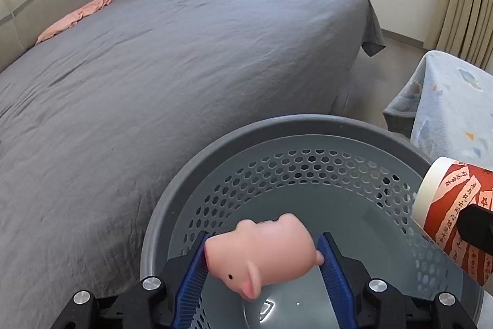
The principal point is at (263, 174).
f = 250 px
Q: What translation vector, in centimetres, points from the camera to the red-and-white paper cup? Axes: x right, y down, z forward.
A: (10.0, 0.5, 10.4)
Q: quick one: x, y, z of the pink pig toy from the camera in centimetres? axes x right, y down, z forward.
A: (-0.5, 3.1, 9.0)
